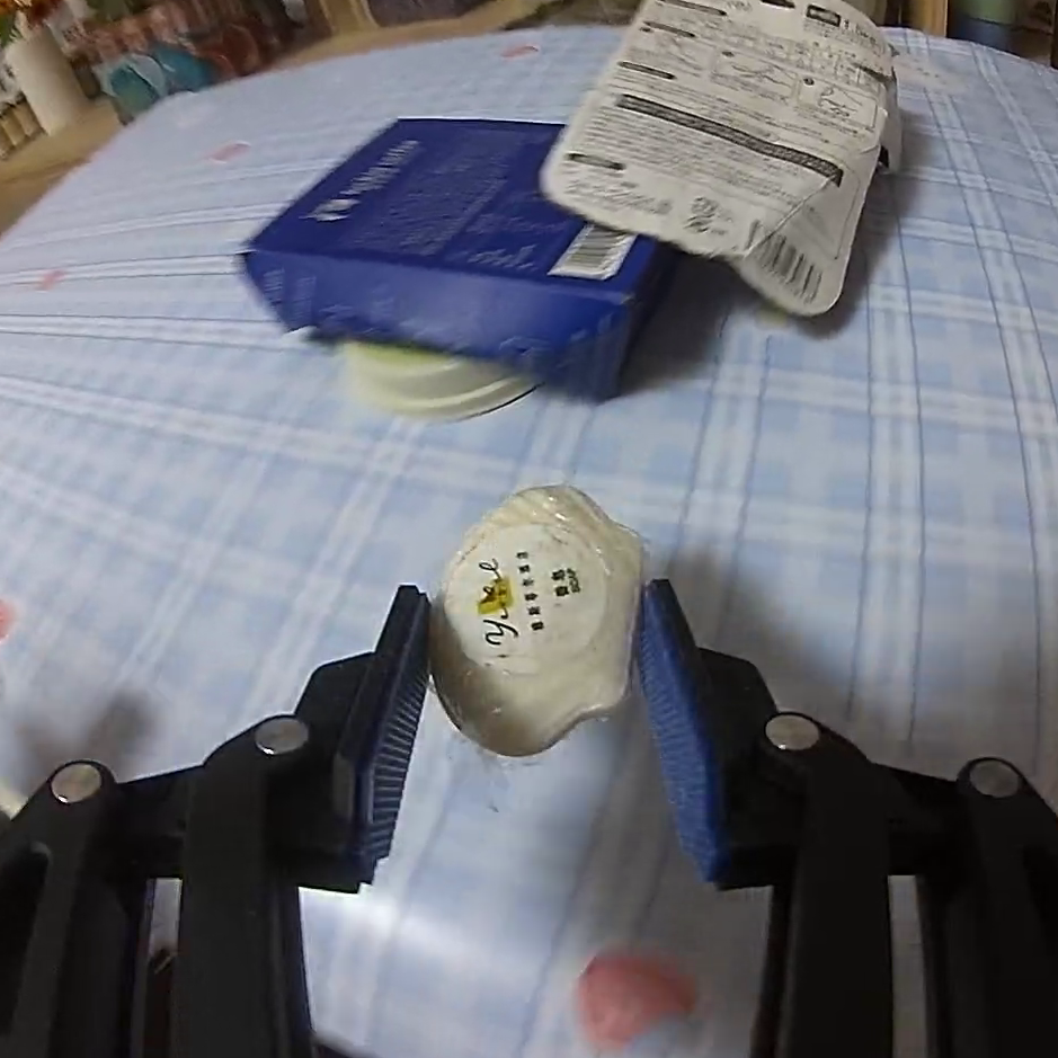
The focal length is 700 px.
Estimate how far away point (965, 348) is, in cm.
20.5
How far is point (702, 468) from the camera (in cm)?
19.5
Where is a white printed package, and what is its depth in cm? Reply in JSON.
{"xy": [737, 142], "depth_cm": 21.6}
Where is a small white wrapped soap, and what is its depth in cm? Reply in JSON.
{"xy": [540, 627], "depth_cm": 11.3}
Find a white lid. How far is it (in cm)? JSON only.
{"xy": [433, 390], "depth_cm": 22.1}
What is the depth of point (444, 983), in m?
0.118
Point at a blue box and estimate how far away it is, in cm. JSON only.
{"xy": [455, 255], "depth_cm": 21.2}
